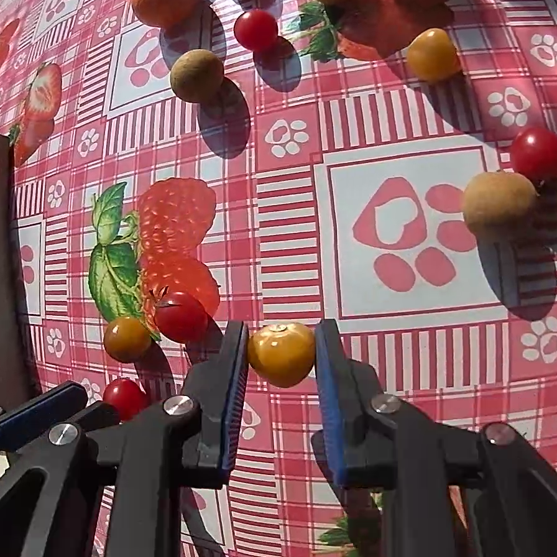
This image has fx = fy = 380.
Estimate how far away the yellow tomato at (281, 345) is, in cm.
11.5
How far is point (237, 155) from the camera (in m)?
0.171
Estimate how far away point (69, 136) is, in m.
0.219
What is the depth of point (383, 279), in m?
0.142
